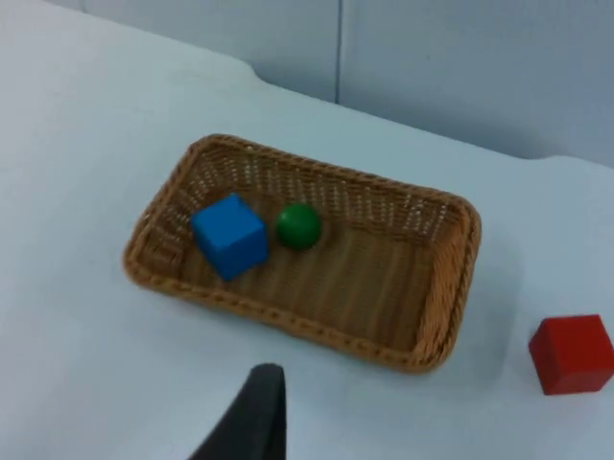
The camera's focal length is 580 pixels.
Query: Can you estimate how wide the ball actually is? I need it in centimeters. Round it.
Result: 4 centimeters.
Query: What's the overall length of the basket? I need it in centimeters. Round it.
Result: 29 centimeters.
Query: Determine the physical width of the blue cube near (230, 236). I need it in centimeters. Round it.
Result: 6 centimeters.
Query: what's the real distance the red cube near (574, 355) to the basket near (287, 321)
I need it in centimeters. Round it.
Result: 23 centimeters.
